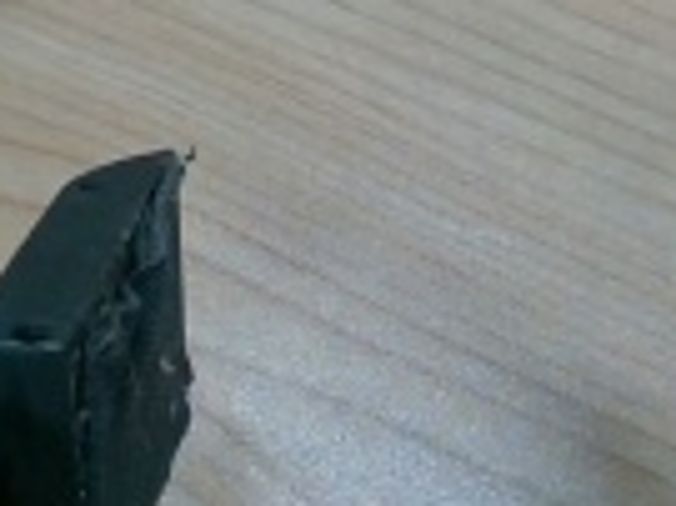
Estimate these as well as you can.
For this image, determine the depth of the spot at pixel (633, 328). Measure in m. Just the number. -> 0.132
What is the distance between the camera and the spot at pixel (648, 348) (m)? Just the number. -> 0.131
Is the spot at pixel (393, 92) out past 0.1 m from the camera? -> yes
